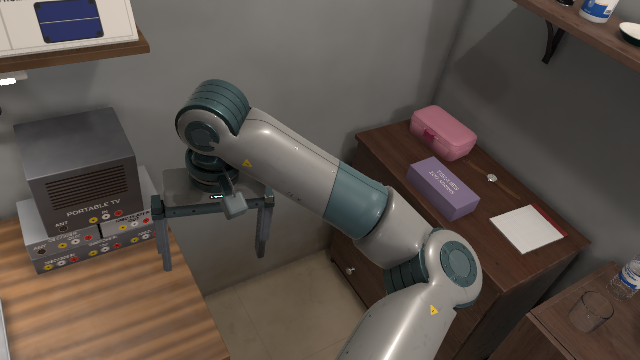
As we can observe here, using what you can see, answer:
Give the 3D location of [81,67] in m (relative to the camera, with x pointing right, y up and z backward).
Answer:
(-0.561, 0.265, -1.110)

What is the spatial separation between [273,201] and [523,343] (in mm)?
991

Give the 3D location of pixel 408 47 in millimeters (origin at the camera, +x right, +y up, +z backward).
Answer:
(312, 467, -1665)

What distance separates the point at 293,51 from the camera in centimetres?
140.9

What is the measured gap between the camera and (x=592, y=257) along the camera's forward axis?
4.995 ft

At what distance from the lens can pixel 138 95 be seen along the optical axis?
4.055 ft

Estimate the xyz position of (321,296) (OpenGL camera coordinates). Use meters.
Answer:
(0.007, -0.524, -2.123)

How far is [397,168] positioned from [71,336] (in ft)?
3.529

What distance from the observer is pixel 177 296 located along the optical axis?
3.856 ft

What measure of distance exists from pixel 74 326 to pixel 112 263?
0.182 m

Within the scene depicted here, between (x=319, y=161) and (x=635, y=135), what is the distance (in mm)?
1165

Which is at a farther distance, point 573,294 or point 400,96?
point 400,96

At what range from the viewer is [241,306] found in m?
2.028

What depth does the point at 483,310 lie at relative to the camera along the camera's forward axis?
142.3cm

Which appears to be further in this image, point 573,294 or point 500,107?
point 500,107

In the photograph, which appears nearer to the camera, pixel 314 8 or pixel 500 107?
pixel 314 8

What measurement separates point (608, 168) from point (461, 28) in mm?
700

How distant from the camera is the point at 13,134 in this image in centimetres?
113.0

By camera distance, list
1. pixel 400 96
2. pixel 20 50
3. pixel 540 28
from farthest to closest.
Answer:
pixel 400 96 → pixel 540 28 → pixel 20 50

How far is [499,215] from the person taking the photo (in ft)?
4.991

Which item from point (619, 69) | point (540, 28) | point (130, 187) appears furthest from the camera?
point (540, 28)

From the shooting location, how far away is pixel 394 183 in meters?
1.635

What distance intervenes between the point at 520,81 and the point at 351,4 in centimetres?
63.0
